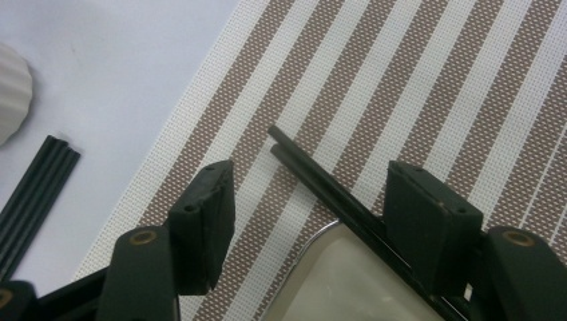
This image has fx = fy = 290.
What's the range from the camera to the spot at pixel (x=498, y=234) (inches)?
Looks like 2.5 in.
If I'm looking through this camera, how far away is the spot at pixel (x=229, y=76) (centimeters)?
The spot at pixel (x=229, y=76) sits about 14.4 cm away.
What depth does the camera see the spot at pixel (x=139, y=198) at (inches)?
5.5 in from the camera.
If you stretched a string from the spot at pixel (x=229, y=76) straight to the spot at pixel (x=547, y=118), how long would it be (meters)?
That's roughly 0.146 m.
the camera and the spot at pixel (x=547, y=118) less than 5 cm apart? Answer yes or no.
No.
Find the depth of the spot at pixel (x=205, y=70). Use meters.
Depth: 0.146 m.
